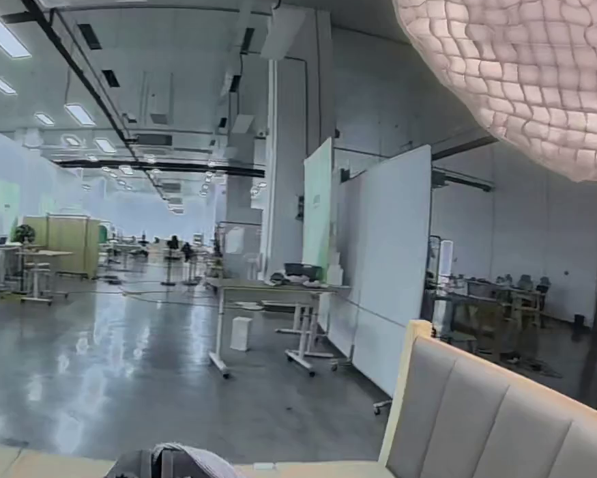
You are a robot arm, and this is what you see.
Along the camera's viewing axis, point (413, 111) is 8.32 meters out.
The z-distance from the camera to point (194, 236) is 7.45 meters.
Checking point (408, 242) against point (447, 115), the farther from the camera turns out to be point (447, 115).
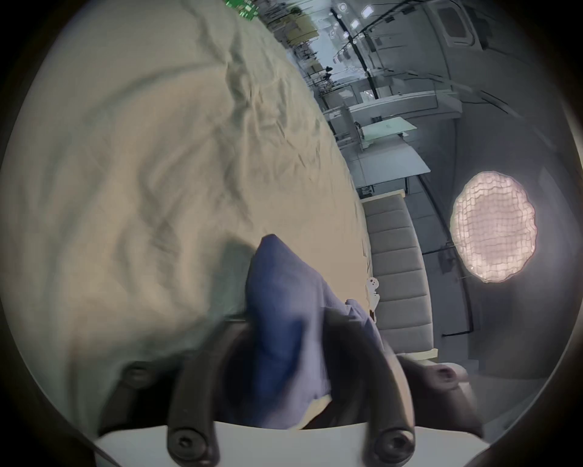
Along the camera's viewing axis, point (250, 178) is 0.19 meters out.
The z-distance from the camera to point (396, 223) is 1.05 meters.
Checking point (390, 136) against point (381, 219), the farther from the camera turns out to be point (390, 136).
